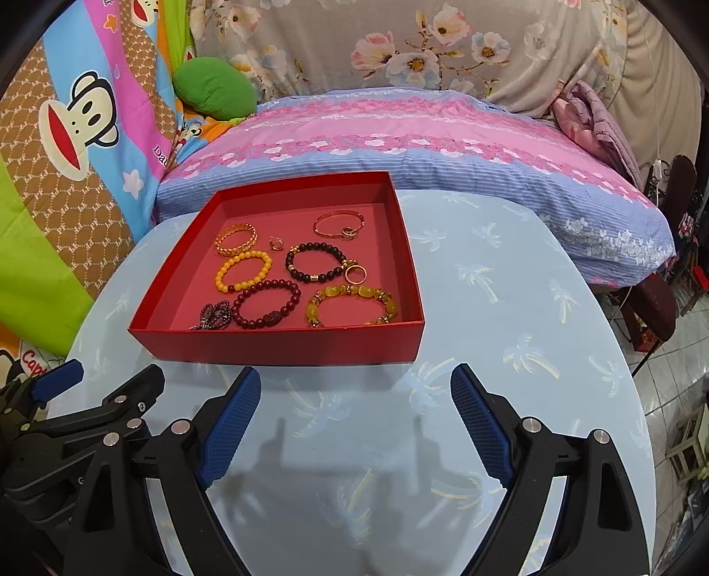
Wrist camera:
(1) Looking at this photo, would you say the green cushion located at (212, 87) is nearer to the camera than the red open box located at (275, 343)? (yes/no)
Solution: no
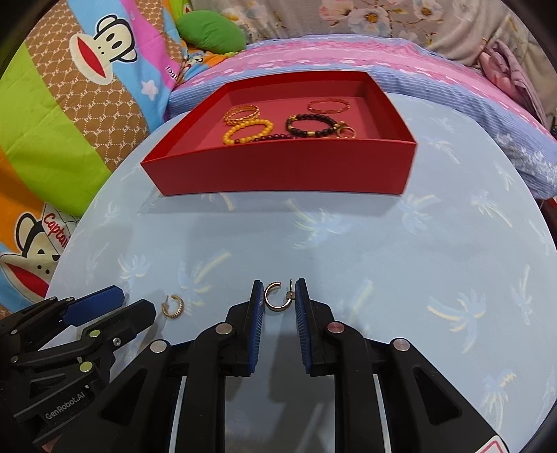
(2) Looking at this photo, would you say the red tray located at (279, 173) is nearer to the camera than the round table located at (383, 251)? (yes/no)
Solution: no
